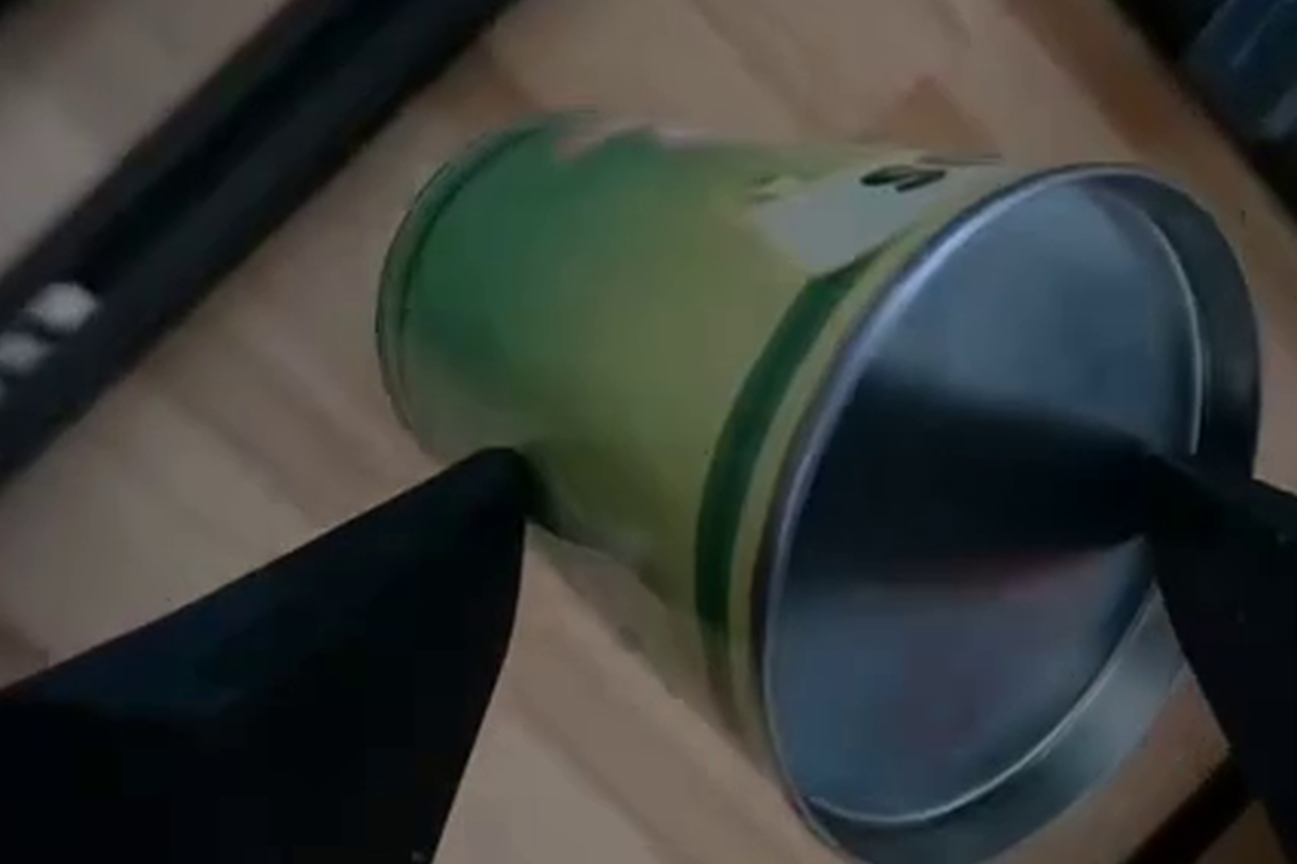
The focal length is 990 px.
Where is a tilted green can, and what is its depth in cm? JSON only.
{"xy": [788, 474], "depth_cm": 7.7}
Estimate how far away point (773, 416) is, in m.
0.079
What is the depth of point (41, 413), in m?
0.160
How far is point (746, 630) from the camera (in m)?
0.080
